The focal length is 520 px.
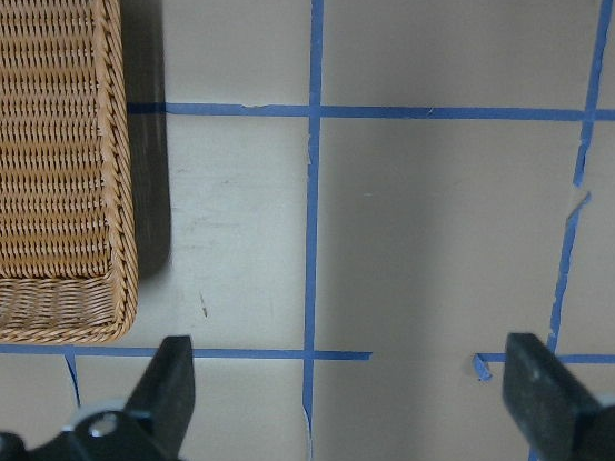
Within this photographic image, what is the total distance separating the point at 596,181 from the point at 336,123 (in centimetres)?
24.1

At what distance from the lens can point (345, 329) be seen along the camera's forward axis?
511 millimetres

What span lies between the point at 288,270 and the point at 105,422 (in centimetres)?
39.3

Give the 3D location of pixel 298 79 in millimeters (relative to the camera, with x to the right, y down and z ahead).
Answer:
(-8, -130, 445)

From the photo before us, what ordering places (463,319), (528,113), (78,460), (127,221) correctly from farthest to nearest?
1. (463,319)
2. (528,113)
3. (127,221)
4. (78,460)

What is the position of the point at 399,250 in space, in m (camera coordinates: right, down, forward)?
(0.086, 0.019, 0.487)

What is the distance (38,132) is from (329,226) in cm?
26.6

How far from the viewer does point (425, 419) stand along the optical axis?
538mm

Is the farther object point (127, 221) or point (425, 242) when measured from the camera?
point (425, 242)

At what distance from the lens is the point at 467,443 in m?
0.546

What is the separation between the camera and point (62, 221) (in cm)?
46.8

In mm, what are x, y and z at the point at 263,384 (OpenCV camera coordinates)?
(-45, 156, 528)

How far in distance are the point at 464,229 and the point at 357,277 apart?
0.109m

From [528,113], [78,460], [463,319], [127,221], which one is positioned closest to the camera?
[78,460]

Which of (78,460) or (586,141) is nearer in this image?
(78,460)

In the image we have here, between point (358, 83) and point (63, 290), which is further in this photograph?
point (63, 290)

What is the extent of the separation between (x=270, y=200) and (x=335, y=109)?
0.328 ft

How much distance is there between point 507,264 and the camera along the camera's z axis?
0.490m

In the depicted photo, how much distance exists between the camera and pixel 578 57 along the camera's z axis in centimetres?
43.8

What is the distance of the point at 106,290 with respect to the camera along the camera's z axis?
18.70 inches

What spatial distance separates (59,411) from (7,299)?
5.62 inches

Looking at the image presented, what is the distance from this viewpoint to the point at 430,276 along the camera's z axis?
1.621 ft

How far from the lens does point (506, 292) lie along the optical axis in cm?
49.8
